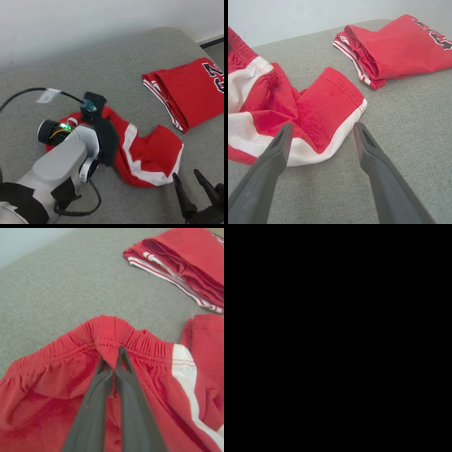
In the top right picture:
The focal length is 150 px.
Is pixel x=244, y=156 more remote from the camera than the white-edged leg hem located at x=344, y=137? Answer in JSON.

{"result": false}

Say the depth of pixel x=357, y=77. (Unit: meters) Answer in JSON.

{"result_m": 0.249}

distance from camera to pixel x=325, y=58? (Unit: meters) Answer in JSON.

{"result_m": 0.295}

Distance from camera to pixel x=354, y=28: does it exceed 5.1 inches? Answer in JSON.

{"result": true}

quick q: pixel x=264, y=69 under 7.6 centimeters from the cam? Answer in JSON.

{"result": false}

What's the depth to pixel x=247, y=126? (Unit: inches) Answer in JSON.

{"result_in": 5.6}

